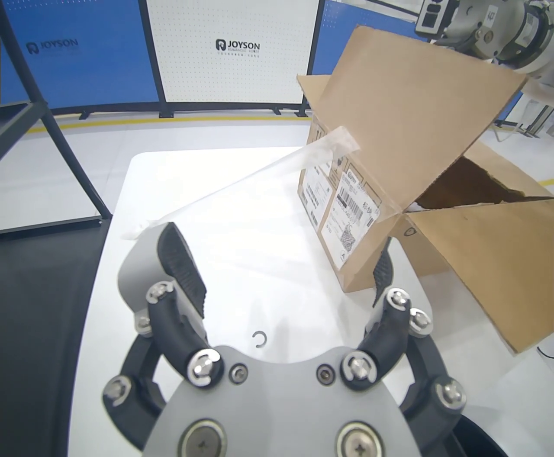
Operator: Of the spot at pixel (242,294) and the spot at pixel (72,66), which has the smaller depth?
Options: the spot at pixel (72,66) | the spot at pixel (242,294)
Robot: the spot at pixel (242,294)
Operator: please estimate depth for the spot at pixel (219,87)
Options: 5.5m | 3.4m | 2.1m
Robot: 2.1m
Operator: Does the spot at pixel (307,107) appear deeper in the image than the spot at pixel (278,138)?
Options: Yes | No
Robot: Yes
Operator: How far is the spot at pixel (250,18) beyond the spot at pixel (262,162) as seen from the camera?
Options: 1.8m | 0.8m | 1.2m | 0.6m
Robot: 1.2m
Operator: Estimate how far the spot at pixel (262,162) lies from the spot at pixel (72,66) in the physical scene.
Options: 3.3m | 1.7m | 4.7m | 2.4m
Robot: 2.4m
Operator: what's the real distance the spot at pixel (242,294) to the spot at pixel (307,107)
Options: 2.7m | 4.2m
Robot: 2.7m
